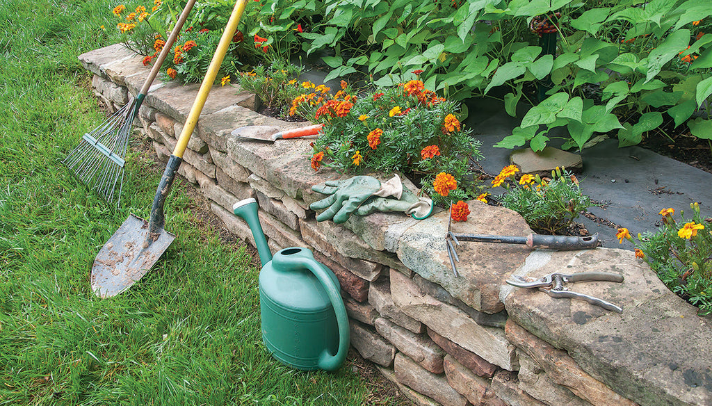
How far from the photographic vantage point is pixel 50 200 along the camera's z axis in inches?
112

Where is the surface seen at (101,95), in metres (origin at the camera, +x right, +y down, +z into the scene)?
(-2.01, -0.85, 4.01)

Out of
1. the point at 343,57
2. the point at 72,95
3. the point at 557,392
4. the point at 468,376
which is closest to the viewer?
the point at 557,392

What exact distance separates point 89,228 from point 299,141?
1195mm

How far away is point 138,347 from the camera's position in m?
2.00

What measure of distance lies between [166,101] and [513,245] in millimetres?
2223

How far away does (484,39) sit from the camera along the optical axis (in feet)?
7.39

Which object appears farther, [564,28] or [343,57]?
[343,57]

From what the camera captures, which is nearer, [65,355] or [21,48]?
[65,355]

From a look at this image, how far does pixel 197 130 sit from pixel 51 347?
1.29m

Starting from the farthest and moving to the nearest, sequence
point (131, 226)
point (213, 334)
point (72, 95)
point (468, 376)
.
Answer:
point (72, 95) > point (131, 226) > point (213, 334) > point (468, 376)

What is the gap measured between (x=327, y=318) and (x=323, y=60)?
166 centimetres

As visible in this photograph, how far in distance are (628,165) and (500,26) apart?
2.70ft

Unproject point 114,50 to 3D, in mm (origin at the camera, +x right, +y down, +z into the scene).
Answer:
(-1946, -1229, 4094)

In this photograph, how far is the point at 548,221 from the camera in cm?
174

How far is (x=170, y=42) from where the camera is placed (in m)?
3.02

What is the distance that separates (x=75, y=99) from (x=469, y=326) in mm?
3618

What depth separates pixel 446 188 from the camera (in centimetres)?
173

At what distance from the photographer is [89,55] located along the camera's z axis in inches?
162

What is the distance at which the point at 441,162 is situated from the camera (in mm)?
1951

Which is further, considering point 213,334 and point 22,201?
point 22,201

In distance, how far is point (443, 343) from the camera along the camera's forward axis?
5.73 ft

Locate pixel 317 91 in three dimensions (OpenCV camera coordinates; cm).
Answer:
(-21, -61, 279)
